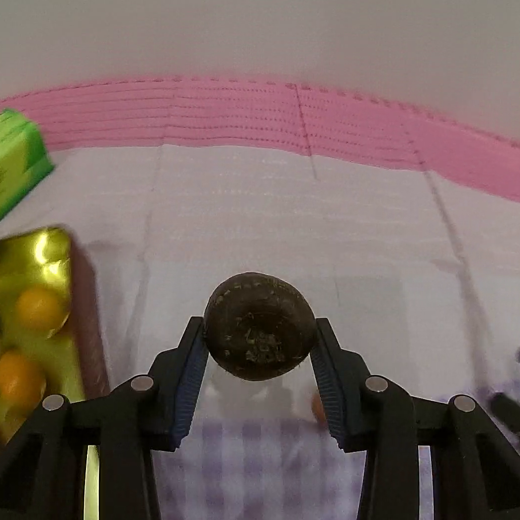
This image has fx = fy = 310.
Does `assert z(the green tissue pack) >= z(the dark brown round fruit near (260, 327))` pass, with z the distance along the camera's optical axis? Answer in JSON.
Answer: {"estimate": "yes"}
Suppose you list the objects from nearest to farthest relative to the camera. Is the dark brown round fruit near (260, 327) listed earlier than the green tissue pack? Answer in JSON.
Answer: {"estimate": "yes"}
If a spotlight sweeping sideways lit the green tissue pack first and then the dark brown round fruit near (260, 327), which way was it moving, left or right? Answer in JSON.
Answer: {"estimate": "right"}
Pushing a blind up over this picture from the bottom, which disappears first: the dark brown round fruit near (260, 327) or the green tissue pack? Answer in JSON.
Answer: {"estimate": "the dark brown round fruit"}
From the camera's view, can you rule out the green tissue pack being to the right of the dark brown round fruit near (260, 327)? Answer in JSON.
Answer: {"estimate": "yes"}
